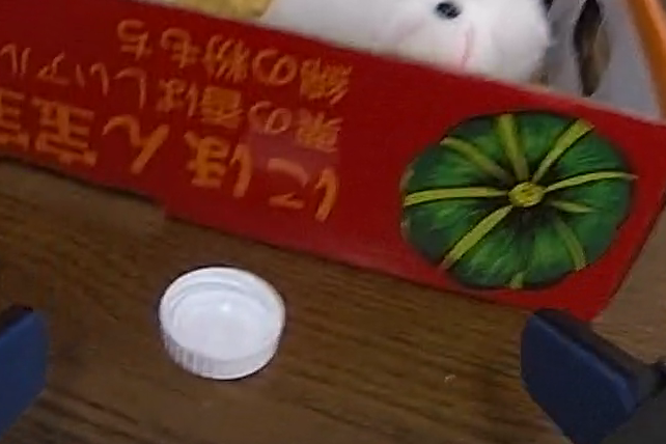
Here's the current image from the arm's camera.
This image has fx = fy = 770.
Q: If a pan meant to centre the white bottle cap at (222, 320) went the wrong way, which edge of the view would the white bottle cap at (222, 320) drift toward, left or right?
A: Left.
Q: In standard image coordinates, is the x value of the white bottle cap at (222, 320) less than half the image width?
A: Yes.
